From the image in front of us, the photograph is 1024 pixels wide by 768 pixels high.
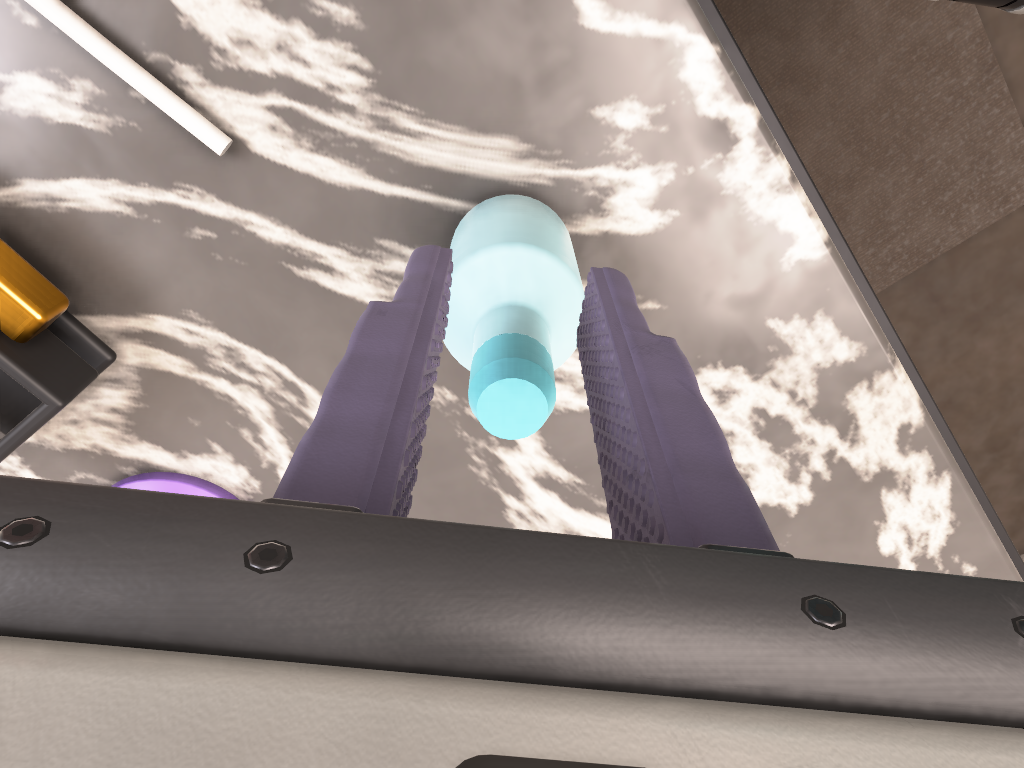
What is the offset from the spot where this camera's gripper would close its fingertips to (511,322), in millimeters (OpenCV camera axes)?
(-2, 5, 33)

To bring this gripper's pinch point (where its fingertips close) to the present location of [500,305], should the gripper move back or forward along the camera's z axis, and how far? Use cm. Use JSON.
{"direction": "forward", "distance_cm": 4.7}

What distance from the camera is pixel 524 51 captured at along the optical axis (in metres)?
0.309

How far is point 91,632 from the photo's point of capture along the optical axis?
6.2 cm

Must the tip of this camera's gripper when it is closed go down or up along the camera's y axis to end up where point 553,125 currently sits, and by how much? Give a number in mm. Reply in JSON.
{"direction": "up", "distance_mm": 93}

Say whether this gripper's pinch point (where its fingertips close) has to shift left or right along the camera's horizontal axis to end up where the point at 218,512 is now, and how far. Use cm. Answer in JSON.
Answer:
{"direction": "left", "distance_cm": 3.3}

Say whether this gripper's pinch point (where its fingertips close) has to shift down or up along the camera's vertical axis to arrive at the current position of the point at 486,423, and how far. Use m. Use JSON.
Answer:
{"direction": "down", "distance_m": 0.038}

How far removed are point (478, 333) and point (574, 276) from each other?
4.9 cm

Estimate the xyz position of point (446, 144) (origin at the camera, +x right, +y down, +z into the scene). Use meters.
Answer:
(-0.031, -0.112, 0.328)

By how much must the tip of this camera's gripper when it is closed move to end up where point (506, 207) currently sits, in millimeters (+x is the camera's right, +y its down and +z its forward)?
(-4, -52, 104)

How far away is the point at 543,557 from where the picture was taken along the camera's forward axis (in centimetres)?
7.7

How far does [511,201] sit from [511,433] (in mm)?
140

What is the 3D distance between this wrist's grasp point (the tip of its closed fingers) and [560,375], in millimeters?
183

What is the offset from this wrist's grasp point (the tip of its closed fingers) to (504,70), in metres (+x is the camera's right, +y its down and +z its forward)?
(-0.005, -0.114, 0.106)

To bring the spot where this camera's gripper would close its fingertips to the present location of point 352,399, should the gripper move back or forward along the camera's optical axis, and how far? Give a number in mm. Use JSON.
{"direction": "back", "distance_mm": 87}

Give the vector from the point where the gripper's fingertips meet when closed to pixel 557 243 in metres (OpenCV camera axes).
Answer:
(0.017, -0.031, 0.079)

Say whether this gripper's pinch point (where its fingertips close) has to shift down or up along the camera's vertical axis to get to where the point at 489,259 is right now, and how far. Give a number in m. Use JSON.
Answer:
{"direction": "up", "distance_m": 0.021}

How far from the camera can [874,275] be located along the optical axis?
1.273m

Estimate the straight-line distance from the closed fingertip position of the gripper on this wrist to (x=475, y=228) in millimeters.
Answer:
100

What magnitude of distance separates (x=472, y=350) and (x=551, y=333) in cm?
3.1
